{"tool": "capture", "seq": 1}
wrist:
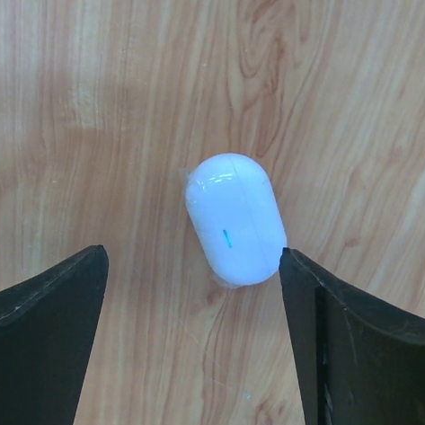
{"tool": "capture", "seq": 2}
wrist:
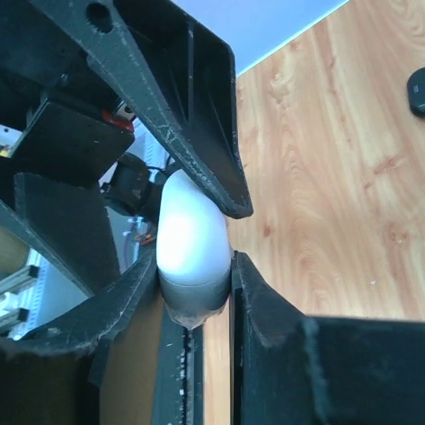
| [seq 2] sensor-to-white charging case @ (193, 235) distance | 0.120 metres. |
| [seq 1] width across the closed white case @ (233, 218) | 0.039 metres. |
